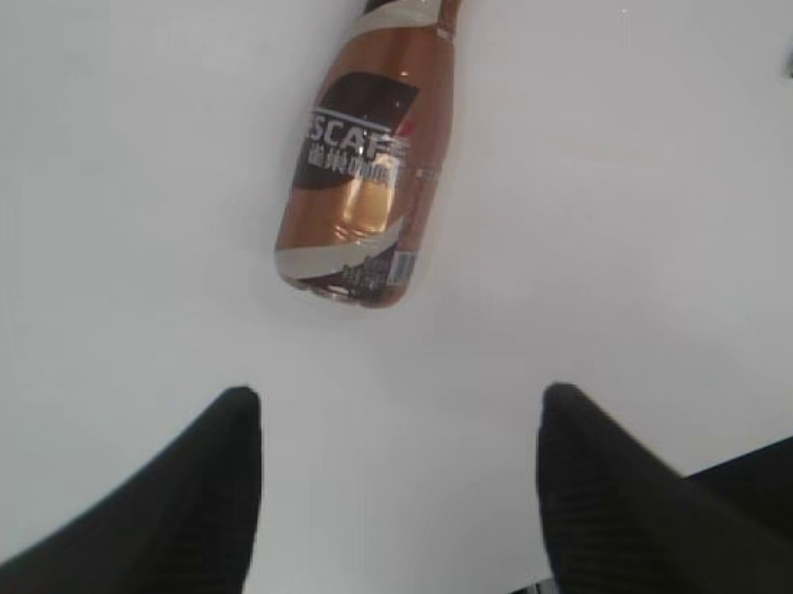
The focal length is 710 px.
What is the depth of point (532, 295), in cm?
33.4
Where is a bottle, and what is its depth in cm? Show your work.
Pixel: (379, 127)
Edges: (321, 90), (451, 124)
Span in the image = √((451 - 321)² + (124 - 90)²) = 134 px
Real span ≈ 5.3 cm
Depth = focal length × real span / span in the image = 710 × 5.3 / 134 = 28.1 cm
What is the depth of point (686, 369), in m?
0.34
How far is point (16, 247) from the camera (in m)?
0.32
